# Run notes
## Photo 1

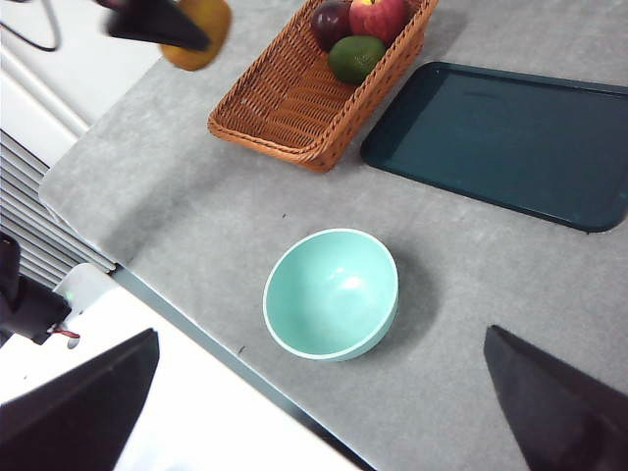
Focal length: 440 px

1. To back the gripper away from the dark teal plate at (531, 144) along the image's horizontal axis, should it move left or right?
left
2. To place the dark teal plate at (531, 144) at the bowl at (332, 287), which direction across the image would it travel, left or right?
left
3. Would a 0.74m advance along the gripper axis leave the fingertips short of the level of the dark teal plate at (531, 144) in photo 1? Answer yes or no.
no
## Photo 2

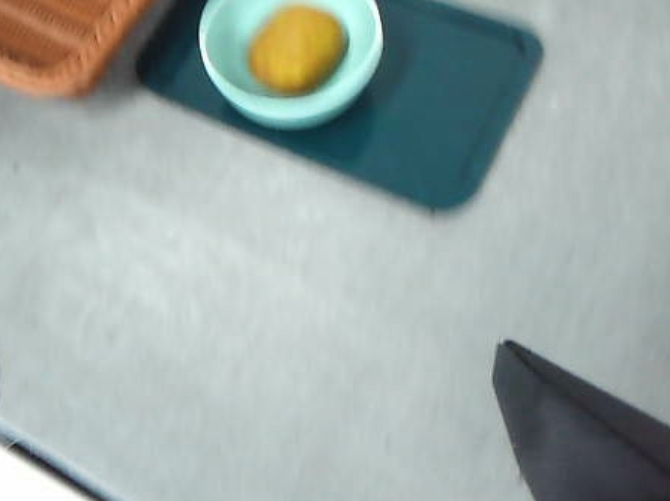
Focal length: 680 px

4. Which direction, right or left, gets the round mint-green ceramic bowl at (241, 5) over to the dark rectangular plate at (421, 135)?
right
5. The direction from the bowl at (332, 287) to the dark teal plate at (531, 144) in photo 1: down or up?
up
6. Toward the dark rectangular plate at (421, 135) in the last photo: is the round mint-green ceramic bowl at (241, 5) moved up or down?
down
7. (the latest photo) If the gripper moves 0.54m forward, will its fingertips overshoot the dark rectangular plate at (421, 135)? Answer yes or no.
yes
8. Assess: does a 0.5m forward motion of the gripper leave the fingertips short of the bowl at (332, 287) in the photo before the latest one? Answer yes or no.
no
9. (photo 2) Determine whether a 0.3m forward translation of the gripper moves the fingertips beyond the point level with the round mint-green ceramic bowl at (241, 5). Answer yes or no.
no
